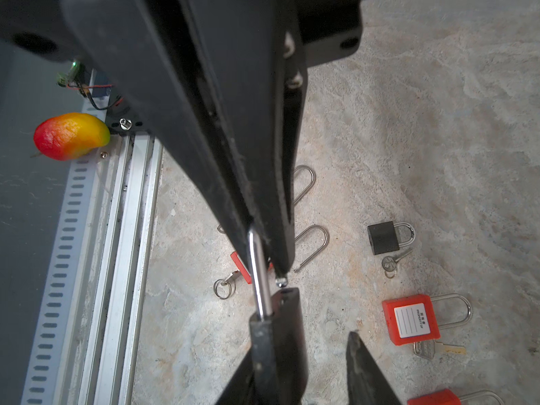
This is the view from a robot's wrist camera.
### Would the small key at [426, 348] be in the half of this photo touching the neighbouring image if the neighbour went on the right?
yes

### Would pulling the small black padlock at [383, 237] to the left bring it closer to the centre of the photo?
yes

